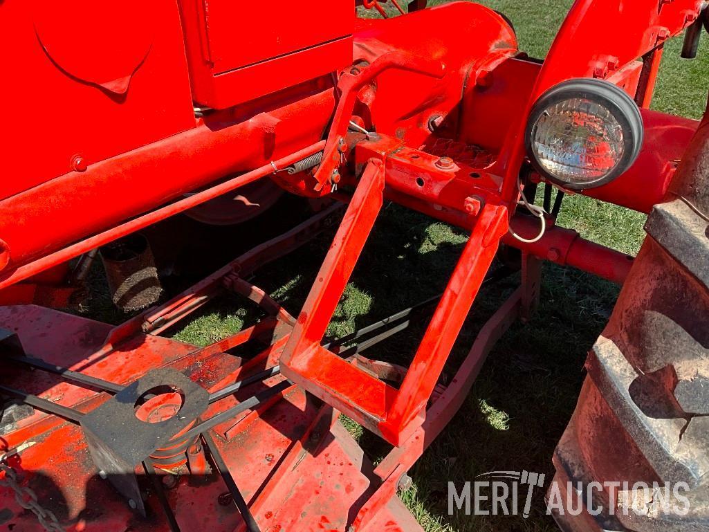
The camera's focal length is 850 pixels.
Q: What's the distance to the headlight lens from the camera position?
(A) 1.010 m (B) 1.697 m
A: A
Q: How wide should I open the fingers to get around the headlight lens?
(A) 0.139 m (B) 0.083 m
A: A
Q: Let me check the distance from the rusted metal cylinder at x=131, y=272 to the red painted metal frame at x=436, y=337.
(A) 0.644 m (B) 0.344 m (C) 2.253 m (D) 1.205 m
A: A
Q: Is the red painted metal frame at x=436, y=337 more than 0.3 m in width?
(A) No (B) Yes
A: A
Q: How far should the jaws open to grab the rusted metal cylinder?
(A) 0.048 m (B) 0.089 m (C) 0.026 m (D) 0.014 m
A: B
Q: The red painted metal frame at x=436, y=337 and the rusted metal cylinder: which is the larger item?
(A) the rusted metal cylinder (B) the red painted metal frame
A: B
Q: Identify the one closer to the camera: the rusted metal cylinder or the red painted metal frame at x=436, y=337.
(A) the rusted metal cylinder (B) the red painted metal frame
A: B
